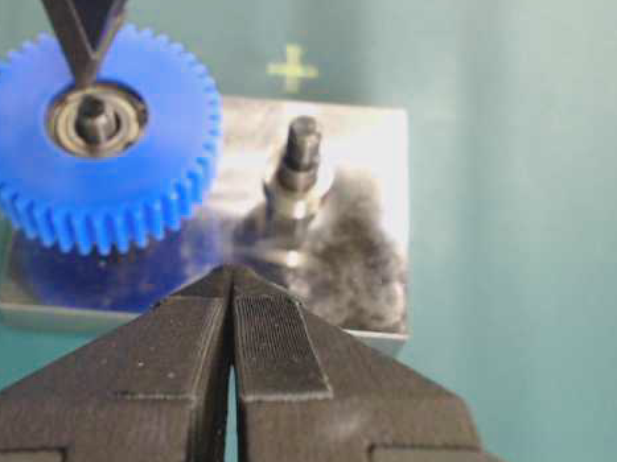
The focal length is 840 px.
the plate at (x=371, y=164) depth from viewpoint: 32.8 centimetres.
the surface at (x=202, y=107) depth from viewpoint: 27.1 centimetres.
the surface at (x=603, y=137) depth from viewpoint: 36.7 centimetres.
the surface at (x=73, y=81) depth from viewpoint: 26.2 centimetres.
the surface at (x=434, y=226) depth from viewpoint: 34.0 centimetres.
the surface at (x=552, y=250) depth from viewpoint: 34.1 centimetres.
